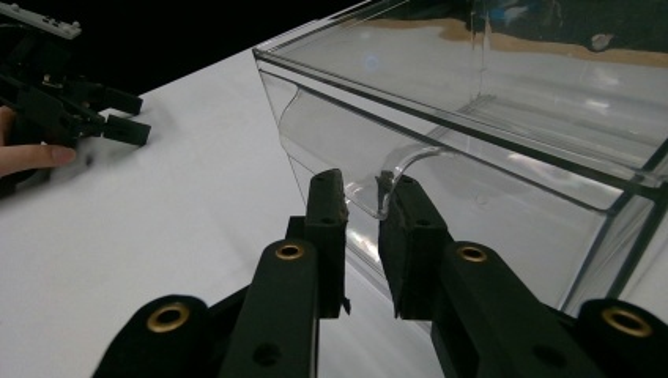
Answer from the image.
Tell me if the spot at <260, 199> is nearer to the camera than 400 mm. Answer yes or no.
Yes.
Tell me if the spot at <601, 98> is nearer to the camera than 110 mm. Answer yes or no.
No.
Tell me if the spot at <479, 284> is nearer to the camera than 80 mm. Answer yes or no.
Yes.
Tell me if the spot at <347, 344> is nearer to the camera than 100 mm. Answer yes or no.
No.
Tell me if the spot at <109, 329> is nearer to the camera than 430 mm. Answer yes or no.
Yes.
